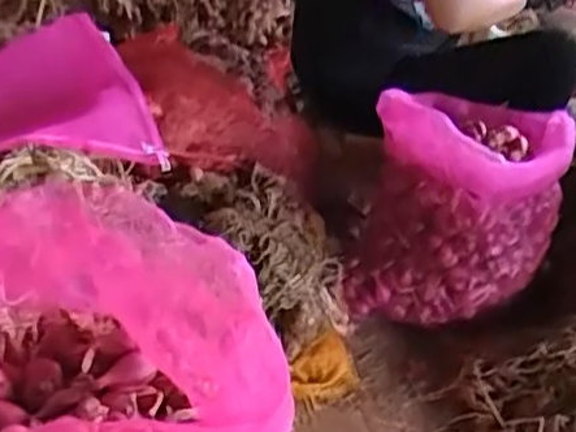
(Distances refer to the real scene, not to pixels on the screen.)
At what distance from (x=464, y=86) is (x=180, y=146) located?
22.38 inches

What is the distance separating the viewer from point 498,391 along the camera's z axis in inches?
45.95

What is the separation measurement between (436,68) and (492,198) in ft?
1.275

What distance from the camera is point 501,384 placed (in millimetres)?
1170

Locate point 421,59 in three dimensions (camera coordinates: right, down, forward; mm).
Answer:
(258, -302, 1493)

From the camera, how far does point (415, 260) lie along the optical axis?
129.5cm

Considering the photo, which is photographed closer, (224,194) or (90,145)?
(90,145)

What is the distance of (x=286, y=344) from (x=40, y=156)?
46.0 centimetres

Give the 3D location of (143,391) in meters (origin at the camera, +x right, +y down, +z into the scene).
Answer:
(-0.096, 0.116, 0.515)

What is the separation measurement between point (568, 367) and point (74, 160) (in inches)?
32.04

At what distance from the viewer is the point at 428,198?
1253 millimetres

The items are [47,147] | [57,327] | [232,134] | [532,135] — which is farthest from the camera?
[232,134]

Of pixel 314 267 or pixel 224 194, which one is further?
pixel 224 194

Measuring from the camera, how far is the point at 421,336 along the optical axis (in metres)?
1.336

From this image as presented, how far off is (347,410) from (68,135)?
590 mm

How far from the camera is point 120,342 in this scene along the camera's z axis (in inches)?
20.66

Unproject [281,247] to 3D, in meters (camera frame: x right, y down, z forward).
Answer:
(-0.010, 0.051, 1.235)

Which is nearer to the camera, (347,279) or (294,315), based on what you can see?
(294,315)

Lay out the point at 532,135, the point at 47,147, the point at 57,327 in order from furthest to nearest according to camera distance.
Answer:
1. the point at 532,135
2. the point at 47,147
3. the point at 57,327

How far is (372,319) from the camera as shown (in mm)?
1359

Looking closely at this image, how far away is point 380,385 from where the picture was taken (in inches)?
48.01

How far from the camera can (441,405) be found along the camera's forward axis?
46.25 inches

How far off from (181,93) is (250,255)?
0.459m
